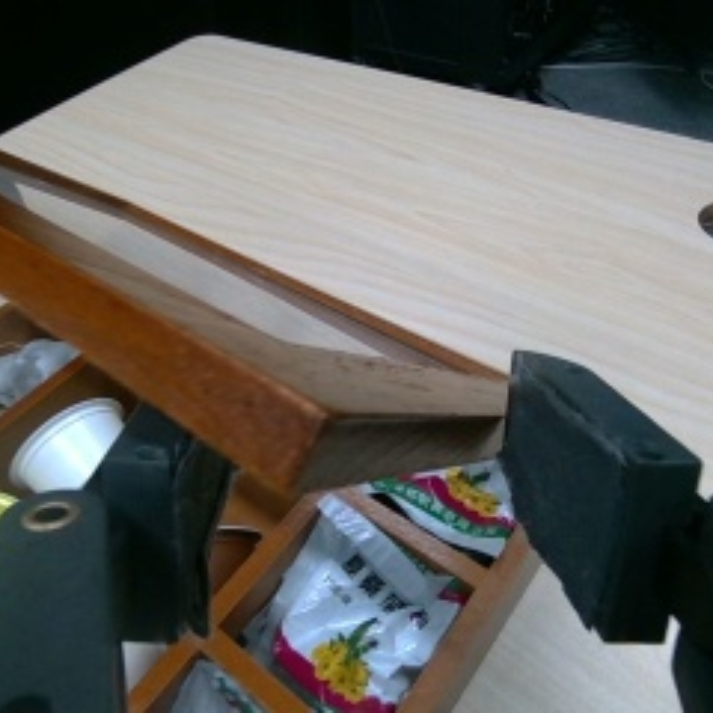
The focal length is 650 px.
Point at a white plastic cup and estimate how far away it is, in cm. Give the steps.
Position in the image: (60, 453)
Opposite edges: (27, 488), (114, 402)
Span in the image = √((114 - 27)² + (488 - 402)²) = 122 px
Physical span ≈ 4.7 cm
Distance = focal length × physical span / span in the image = 650 × 4.7 / 122 = 25.0 cm
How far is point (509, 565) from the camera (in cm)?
19.6
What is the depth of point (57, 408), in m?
0.27
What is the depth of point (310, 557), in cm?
21.5
